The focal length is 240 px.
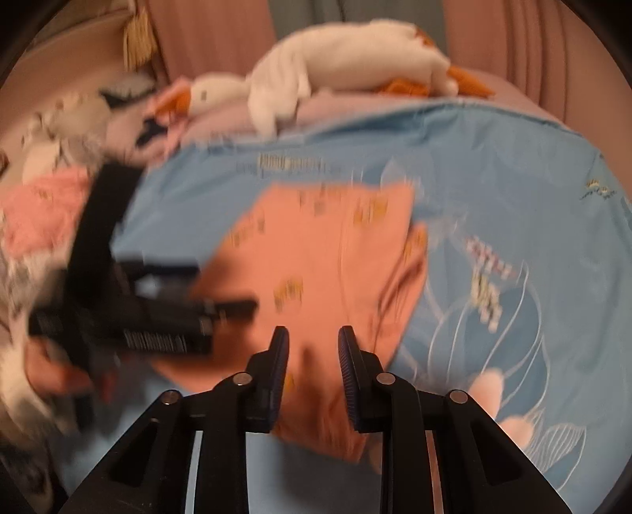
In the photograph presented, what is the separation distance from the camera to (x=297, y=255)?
18.9 centimetres

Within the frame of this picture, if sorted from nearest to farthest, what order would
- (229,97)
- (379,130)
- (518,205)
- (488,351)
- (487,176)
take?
(488,351)
(518,205)
(487,176)
(379,130)
(229,97)

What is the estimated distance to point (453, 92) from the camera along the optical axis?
375 millimetres

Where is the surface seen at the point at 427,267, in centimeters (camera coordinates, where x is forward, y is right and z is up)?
(19.2, 9.6, 0.4)

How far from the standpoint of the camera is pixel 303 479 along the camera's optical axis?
10.8 cm

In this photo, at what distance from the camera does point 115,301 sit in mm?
96

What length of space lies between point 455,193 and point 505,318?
0.576 ft

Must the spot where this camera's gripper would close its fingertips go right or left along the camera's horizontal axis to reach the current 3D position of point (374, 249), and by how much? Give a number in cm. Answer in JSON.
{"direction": "right", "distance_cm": 4.1}

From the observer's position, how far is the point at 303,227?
20.2 cm

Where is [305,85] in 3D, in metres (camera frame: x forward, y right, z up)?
(0.395, -0.020, 0.384)

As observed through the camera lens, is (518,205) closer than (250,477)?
No

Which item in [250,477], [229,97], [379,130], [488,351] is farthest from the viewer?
[229,97]

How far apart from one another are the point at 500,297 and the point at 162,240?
1.306 ft

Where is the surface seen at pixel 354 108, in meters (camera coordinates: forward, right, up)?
(0.368, 0.072, 0.297)

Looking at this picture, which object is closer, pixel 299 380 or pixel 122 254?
pixel 299 380

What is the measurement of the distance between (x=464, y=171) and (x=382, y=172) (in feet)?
0.411

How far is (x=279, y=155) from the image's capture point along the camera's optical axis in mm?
384

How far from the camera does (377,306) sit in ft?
0.493

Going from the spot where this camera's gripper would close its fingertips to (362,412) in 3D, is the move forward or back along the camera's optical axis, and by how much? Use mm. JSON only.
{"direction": "back", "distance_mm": 65}

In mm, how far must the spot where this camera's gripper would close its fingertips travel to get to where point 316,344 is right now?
23

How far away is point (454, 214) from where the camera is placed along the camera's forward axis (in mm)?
232

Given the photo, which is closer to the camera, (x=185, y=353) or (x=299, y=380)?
(x=185, y=353)

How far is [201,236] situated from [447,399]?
11.75 inches

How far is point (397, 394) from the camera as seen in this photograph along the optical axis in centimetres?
6.6

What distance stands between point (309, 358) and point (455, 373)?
10.0 cm

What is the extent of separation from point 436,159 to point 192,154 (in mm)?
527

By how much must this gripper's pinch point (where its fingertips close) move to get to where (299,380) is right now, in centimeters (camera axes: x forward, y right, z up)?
(1.0, -1.1, -3.0)
